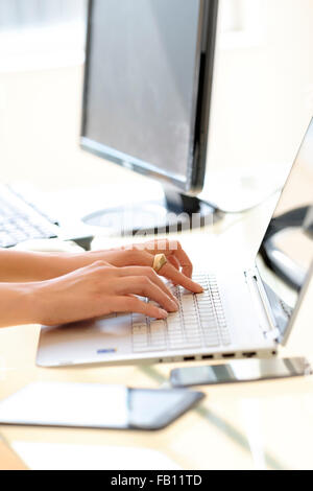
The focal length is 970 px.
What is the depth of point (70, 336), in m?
1.05
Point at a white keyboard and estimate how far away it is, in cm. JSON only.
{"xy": [186, 322], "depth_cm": 105.7}
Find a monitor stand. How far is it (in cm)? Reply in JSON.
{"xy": [155, 215], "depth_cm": 147.1}
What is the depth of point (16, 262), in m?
1.18
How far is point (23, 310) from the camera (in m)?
1.06
